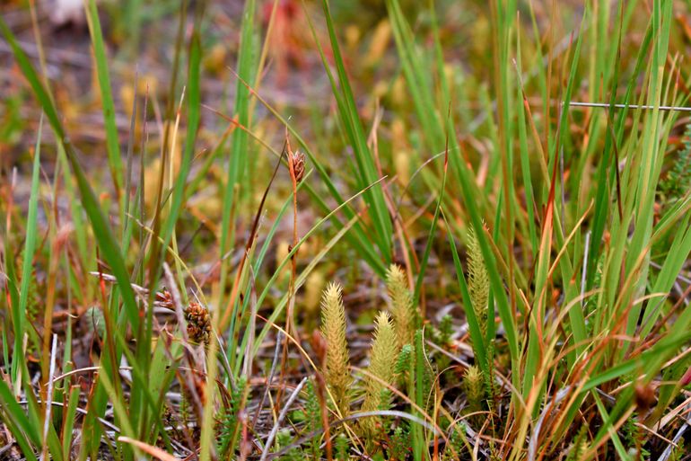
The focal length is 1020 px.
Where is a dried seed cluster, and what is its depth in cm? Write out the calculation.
Position in the image: (197, 323)
Edge pixels: (194, 301), (201, 342)
Apparent size = √((201 - 194)² + (342 - 301)²) = 42 px
Actual size ≈ 1.6 cm
Depth = focal length × actual size / apparent size = 1020 × 1.6 / 42 = 38.9 cm
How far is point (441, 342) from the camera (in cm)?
47.2
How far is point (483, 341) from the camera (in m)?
0.42
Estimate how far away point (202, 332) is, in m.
0.39
